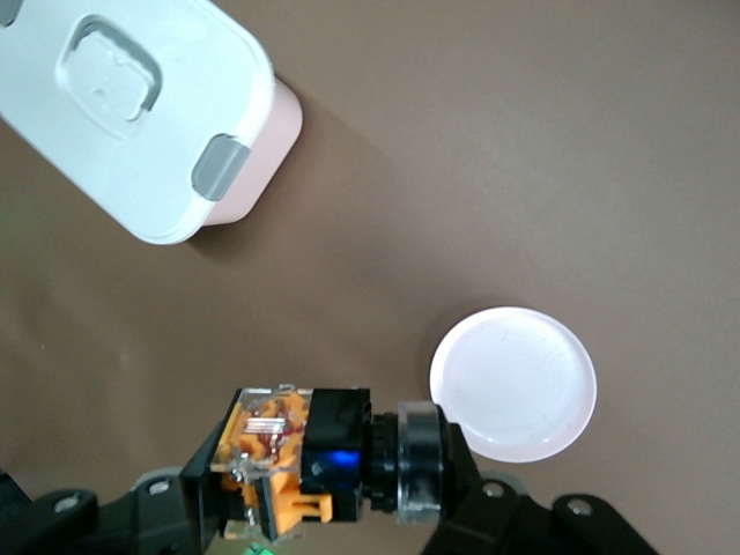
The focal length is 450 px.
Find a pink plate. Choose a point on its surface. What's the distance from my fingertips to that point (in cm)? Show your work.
Where the fingertips would meet: pixel (343, 442), depth ≈ 16.4 cm
Pink plate: pixel (512, 383), depth ≈ 53.2 cm
Forward = object depth - fingertip depth = 53.2 - 16.4 = 36.8 cm
Right of the fingertips ≈ 17.7 cm
Down from the fingertips ≈ 6.4 cm
Total distance = √(forward² + right² + down²) = √(36.8² + 17.7² + 6.4²) = 41.3 cm
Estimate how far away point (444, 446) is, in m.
0.127
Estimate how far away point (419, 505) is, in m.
0.123
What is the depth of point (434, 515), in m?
0.124
